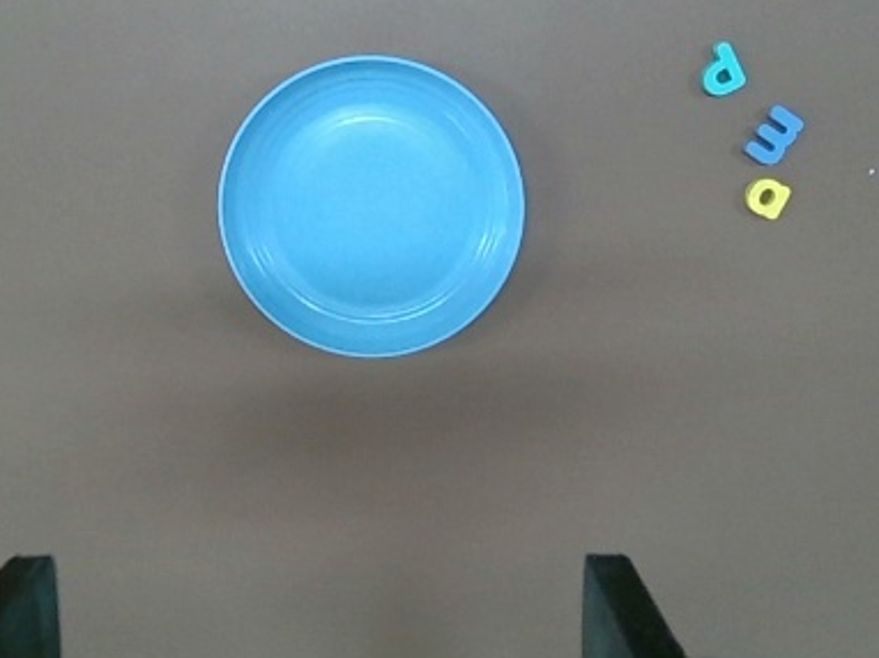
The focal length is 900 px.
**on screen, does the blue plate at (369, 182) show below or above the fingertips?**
The blue plate at (369, 182) appears above the fingertips in the photo.

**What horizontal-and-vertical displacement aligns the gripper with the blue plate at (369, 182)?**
Move 0.3 cm right and 6.1 cm up.

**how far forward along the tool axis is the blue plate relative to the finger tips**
I'd say 43.8 cm.

